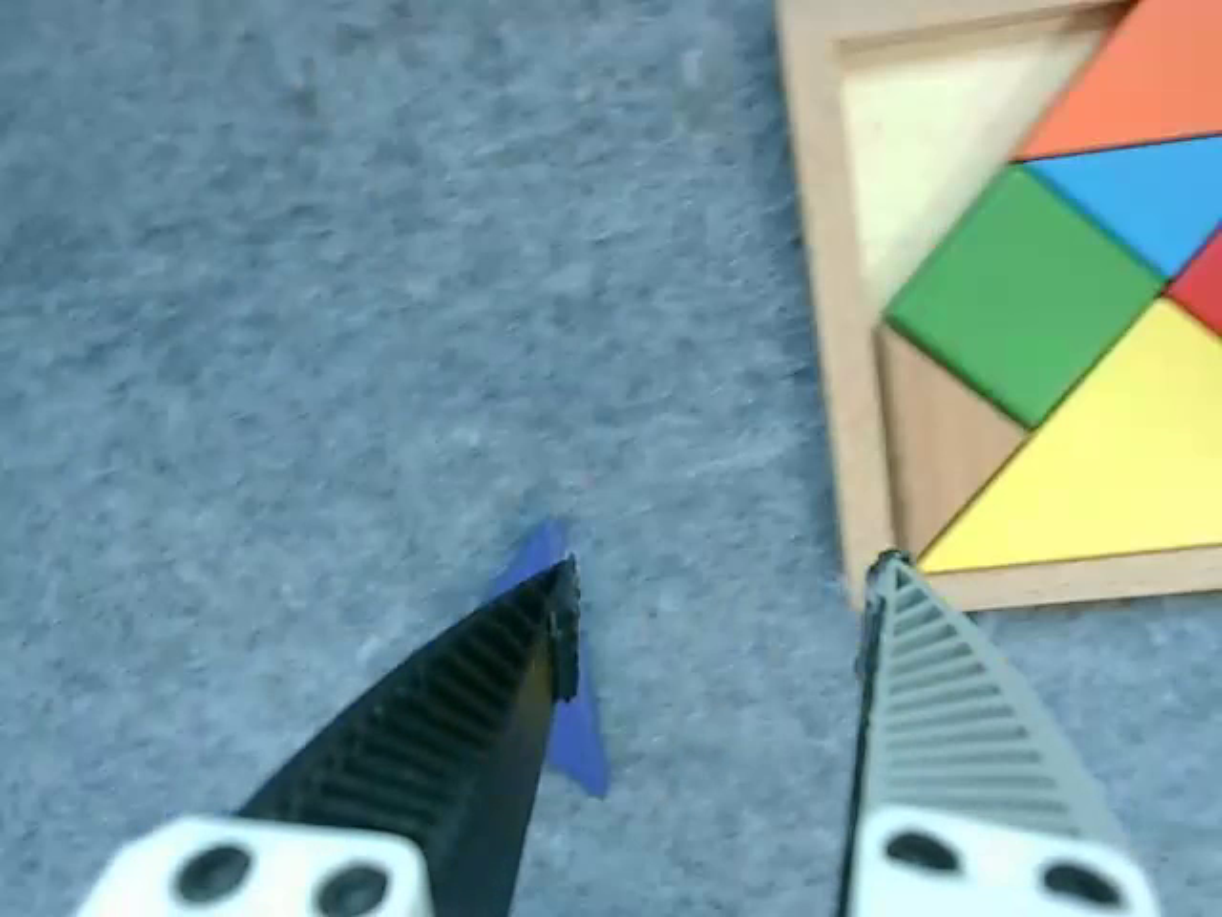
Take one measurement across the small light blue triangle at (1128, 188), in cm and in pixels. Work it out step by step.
Physical size ≈ 1.9 cm
Opposite edges: (1123, 147), (1136, 253)
Apparent size = sqrt((1136 - 1123)^2 + (253 - 147)^2) = 107 px
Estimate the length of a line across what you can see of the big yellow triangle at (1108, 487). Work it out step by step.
Physical size ≈ 3.6 cm
Opposite edges: (1042, 426), (1175, 548)
Apparent size = sqrt((1175 - 1042)^2 + (548 - 426)^2) = 180 px
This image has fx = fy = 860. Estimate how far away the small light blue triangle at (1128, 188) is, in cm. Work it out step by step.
Depth = focal length * physical size / apparent size = 860 * 1.9 / 107 = 15.3 cm
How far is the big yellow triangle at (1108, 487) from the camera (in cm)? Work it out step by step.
Depth = focal length * physical size / apparent size = 860 * 3.6 / 180 = 17.2 cm
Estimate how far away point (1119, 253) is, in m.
0.155
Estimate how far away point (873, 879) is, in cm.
7.0
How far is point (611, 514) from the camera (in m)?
0.183
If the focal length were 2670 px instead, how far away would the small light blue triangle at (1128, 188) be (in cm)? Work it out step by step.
Depth = focal length * physical size / apparent size = 2670 * 1.9 / 107 = 47.4 cm
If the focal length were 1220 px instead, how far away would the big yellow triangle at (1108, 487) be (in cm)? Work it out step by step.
Depth = focal length * physical size / apparent size = 1220 * 3.6 / 180 = 24.4 cm
